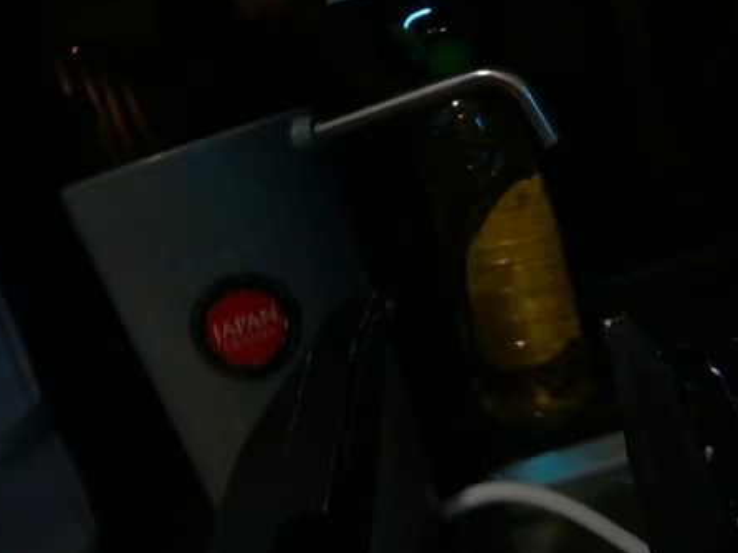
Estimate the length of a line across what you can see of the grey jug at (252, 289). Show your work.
Real span ~ 11.7 cm
Edge pixels: (135, 348), (351, 240)
Span in pixels = sqrt((351 - 135)**2 + (348 - 240)**2) = 241 px
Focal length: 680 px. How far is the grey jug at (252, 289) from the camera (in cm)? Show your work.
Distance from the camera = focal length * real span / span in pixels = 680 * 11.7 / 241 = 33.0 cm
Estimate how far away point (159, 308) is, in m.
0.310
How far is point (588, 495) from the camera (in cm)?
41.8
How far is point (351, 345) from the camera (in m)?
0.091
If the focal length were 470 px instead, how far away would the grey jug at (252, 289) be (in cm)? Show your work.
Distance from the camera = focal length * real span / span in pixels = 470 * 11.7 / 241 = 22.8 cm
